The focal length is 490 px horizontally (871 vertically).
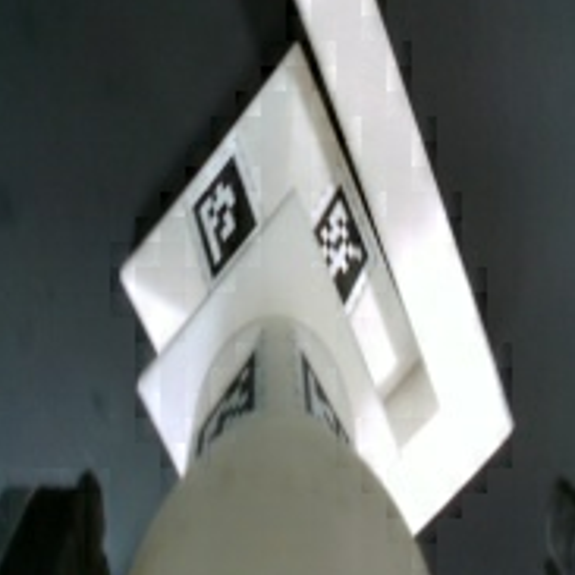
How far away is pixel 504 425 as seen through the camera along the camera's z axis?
18.9 centimetres

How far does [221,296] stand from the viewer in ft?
0.467

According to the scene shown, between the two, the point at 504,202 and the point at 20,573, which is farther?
the point at 504,202

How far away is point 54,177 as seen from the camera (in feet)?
0.643

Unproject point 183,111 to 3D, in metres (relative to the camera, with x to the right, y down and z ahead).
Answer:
(-0.041, -0.039, 0.193)

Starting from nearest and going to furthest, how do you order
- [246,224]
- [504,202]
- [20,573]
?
[20,573]
[246,224]
[504,202]

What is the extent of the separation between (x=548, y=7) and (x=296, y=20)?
0.098 m

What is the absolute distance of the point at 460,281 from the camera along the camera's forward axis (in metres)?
0.178

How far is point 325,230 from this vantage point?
18.5 cm

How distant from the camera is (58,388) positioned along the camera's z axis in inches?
8.27

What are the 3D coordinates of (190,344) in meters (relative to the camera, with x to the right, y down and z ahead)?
(-0.028, 0.009, 0.144)

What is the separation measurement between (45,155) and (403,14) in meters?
0.143

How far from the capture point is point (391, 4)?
0.622 ft

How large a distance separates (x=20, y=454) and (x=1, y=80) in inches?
3.47

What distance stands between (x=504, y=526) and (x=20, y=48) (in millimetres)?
233

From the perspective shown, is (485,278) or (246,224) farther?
(485,278)

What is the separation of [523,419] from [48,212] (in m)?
0.206

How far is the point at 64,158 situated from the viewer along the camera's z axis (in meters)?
0.195

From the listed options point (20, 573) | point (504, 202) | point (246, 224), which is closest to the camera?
point (20, 573)

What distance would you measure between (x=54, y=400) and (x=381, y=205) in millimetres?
143

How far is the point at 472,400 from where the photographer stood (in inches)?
7.38

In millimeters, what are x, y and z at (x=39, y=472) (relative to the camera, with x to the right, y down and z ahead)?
(-106, 45, 216)
